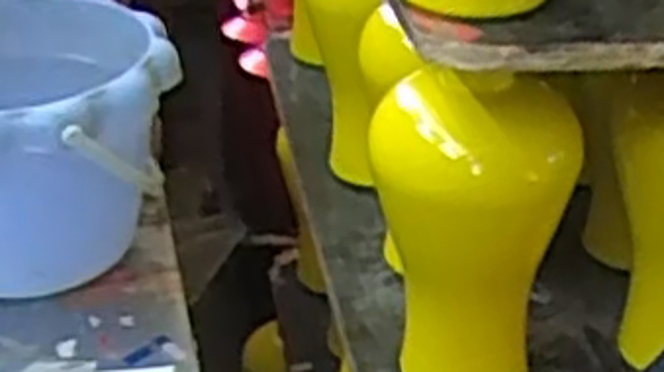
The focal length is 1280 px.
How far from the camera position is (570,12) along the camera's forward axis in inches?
21.28

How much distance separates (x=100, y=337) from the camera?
60.0 cm

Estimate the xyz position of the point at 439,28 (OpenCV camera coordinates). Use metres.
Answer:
(0.043, -0.064, 0.514)

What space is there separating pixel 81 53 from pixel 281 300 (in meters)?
0.593

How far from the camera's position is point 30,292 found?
2.084 ft

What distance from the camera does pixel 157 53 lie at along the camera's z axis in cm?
60.2

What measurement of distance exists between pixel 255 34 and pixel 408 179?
87.6 cm

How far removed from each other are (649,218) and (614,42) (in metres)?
0.160

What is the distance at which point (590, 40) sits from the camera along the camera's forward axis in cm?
51.3

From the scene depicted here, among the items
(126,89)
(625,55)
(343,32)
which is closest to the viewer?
(625,55)

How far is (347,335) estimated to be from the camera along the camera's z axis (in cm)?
71.6

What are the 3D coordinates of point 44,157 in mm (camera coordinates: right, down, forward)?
(-123, -12, 554)

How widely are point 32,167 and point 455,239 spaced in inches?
7.68

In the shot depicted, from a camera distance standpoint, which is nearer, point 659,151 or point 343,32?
point 659,151

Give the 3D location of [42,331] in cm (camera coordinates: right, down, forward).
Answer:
(-13.6, 6.8, 60.7)

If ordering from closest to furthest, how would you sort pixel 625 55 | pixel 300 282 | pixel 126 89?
pixel 625 55, pixel 126 89, pixel 300 282

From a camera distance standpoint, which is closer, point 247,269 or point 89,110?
point 89,110

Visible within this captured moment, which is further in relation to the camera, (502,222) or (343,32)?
(343,32)

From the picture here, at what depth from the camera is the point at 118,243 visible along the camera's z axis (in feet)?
2.068

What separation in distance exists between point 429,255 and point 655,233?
128 mm

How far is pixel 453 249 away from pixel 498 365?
93mm

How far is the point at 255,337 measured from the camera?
1.279 meters

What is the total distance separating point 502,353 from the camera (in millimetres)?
663
